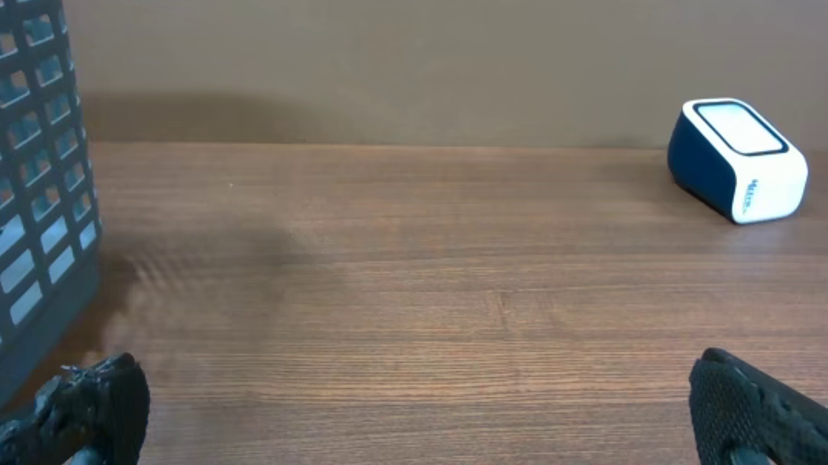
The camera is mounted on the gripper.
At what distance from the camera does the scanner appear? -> approx. 47.1 cm
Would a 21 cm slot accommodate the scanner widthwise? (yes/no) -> yes
